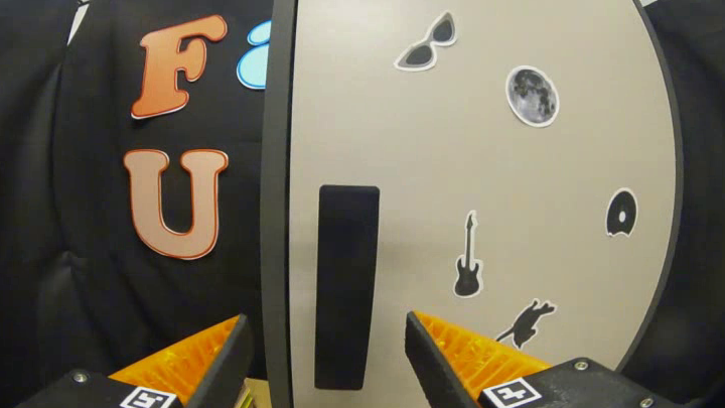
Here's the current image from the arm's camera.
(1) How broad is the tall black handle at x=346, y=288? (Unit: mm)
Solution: roughly 31 mm
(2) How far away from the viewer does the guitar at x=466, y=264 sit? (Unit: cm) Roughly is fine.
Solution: That's 18 cm.
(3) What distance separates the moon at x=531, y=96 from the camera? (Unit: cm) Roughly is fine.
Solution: 18 cm, roughly.
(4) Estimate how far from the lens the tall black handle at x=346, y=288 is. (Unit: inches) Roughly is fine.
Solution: Its depth is about 7 in.
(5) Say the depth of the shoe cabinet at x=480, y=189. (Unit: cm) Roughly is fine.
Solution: About 18 cm from the camera.
